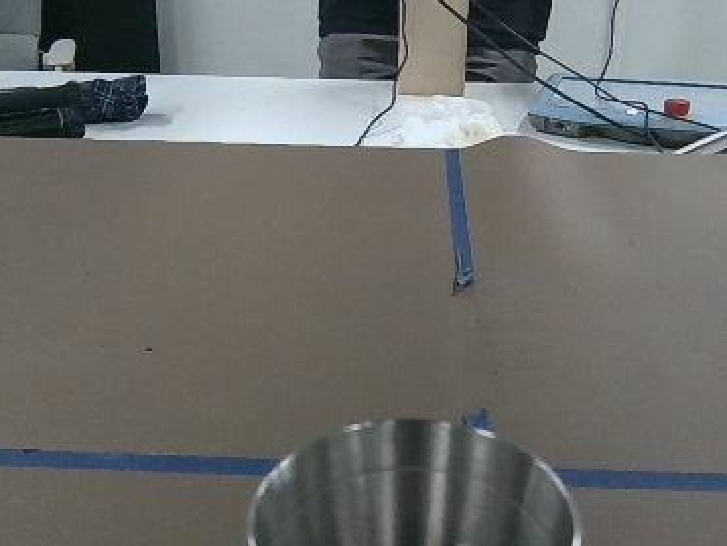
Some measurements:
> Ranking point (530, 535) and point (493, 274) by distance from the camera, which comes out farther?
Between point (530, 535) and point (493, 274), the object deeper in the scene is point (493, 274).
> Guess how far point (330, 259) is from the lens. Roughly is fine.
The distance from the camera to point (330, 259) comes out to 51 centimetres.
> How far does the camera sit from point (619, 91)? Roughly is fine.
In camera coordinates, point (619, 91) has a depth of 118 centimetres.
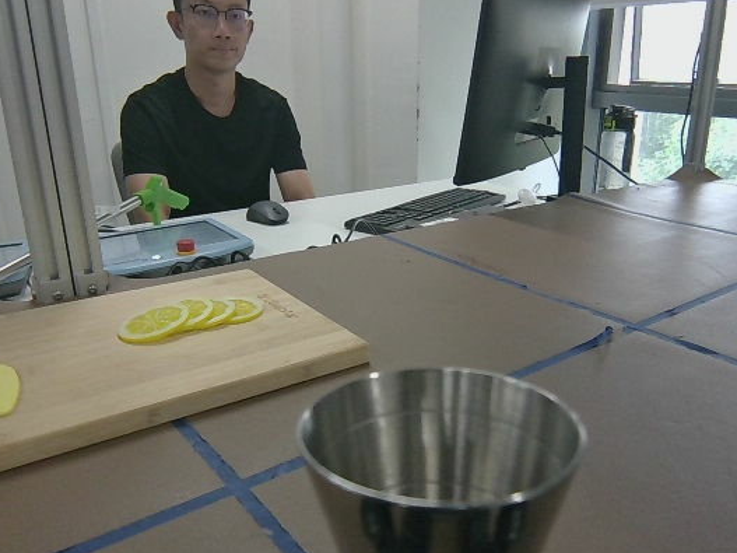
> Ranking point (192, 486) and point (653, 245) by distance from the camera, which comes out farther?
Between point (192, 486) and point (653, 245), the object deeper in the scene is point (653, 245).
> Guess how far point (259, 214) is from the lens. Roughly is fine.
The distance from the camera to point (259, 214) comes out to 140 centimetres.
> How far does the camera sit from point (284, 441)? Roughly is fine.
In camera coordinates, point (284, 441) has a depth of 42 centimetres.
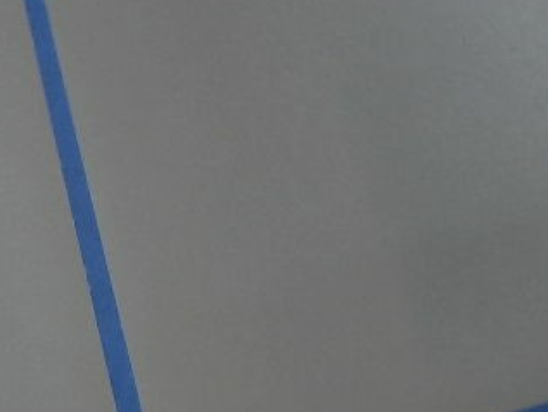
> Guess how far point (218, 154) is from the lens. Roughly is fine.
The distance from the camera to point (218, 154) comes out to 36 centimetres.
> How far does the camera sit from point (0, 28)? Roughly is fine.
In camera coordinates, point (0, 28) has a depth of 40 centimetres.
